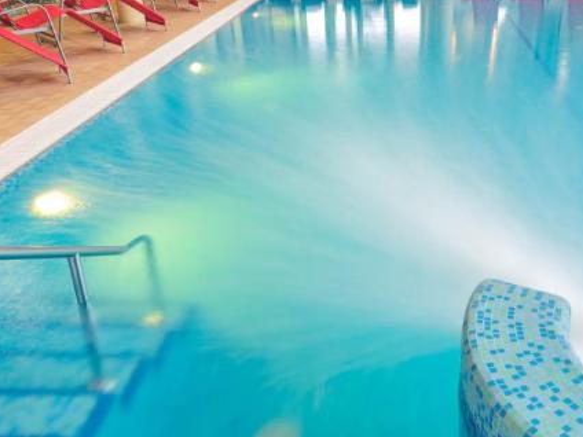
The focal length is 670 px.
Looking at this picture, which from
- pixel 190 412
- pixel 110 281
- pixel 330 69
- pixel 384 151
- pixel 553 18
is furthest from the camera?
pixel 553 18

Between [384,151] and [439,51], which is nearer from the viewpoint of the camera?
[384,151]

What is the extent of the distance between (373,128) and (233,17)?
5.24 m

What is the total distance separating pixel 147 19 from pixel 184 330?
688 centimetres

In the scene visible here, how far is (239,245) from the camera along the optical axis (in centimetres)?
348

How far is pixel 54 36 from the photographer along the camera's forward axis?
21.9ft

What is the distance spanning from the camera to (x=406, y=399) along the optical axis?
2.36m

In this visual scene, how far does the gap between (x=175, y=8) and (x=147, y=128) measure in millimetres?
5817

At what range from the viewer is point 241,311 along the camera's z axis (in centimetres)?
294

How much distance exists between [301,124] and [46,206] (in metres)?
1.97

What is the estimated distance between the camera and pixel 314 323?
2.82 meters

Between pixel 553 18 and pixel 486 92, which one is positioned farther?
pixel 553 18

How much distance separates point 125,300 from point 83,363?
0.46 metres

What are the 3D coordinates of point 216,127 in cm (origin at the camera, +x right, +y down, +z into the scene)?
(-53, -70, 519)

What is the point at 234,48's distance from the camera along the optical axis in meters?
7.69

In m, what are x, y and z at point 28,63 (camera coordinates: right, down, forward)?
(-2.58, -1.56, 7.16)

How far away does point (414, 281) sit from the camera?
120 inches

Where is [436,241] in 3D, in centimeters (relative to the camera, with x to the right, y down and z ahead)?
(76, 12, 337)

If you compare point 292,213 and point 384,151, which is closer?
point 292,213

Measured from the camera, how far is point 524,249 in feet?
10.5

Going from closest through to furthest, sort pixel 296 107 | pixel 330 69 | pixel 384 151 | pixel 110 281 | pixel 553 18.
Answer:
pixel 110 281, pixel 384 151, pixel 296 107, pixel 330 69, pixel 553 18

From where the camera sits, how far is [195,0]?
999 centimetres

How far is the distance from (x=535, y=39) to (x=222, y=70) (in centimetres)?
359
